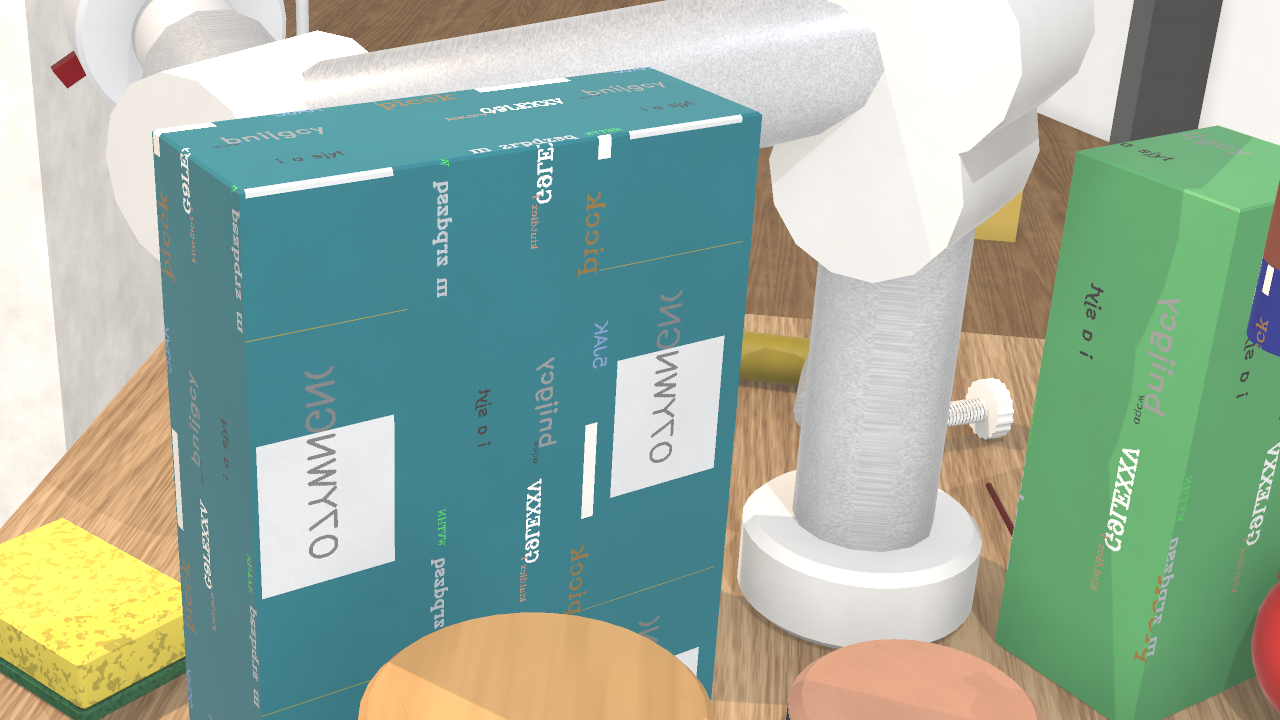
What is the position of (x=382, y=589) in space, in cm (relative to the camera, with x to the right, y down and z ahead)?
(-6.8, 6.1, 45.2)

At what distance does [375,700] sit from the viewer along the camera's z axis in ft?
1.289

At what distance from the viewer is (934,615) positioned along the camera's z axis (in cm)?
64.7

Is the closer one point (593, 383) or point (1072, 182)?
point (593, 383)

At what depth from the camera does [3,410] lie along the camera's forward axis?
1884 mm

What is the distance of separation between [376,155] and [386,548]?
10.5cm

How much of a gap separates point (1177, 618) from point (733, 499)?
0.708 feet

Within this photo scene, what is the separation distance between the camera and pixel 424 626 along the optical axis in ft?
1.528

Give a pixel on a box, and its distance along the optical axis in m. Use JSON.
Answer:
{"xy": [1152, 432], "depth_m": 0.576}

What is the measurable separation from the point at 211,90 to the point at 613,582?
0.681 feet

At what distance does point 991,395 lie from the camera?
811 millimetres

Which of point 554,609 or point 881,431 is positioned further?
point 881,431

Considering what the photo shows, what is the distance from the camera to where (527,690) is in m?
0.400

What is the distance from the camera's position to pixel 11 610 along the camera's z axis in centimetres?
59.6

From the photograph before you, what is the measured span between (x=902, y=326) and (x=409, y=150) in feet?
0.813

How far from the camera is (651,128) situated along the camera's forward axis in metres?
0.449

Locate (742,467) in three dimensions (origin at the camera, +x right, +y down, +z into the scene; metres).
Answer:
(0.047, 0.049, 0.783)

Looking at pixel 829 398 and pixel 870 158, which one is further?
pixel 829 398
